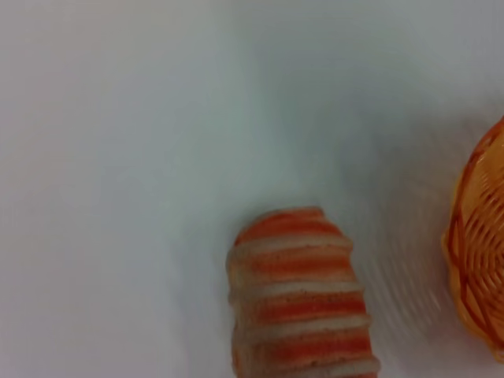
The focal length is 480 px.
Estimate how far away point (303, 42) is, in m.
0.293
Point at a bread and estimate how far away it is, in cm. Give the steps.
Pixel: (302, 327)
Endpoints: (229, 299), (362, 291)
Size in pixels = √((362 - 229)² + (299 - 291)²) = 133 px
Real size ≈ 6.0 cm
Depth = focal length × real size / size in pixels = 480 × 6.0 / 133 = 21.7 cm
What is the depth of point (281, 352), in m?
0.194
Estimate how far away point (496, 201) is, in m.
0.269
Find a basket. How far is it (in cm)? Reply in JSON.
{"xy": [473, 239], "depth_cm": 25.4}
